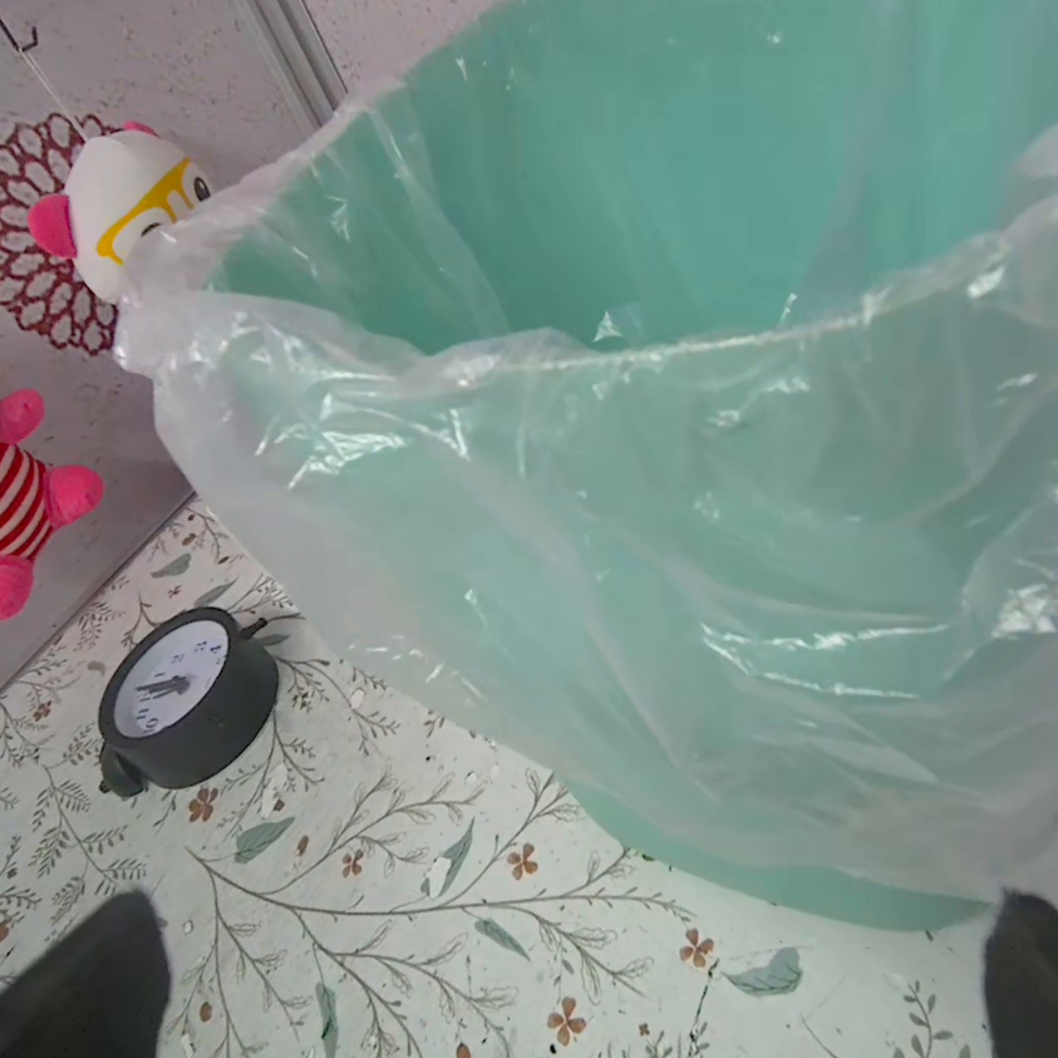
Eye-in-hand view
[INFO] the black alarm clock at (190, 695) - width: 9.8 cm
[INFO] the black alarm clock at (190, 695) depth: 46.4 cm
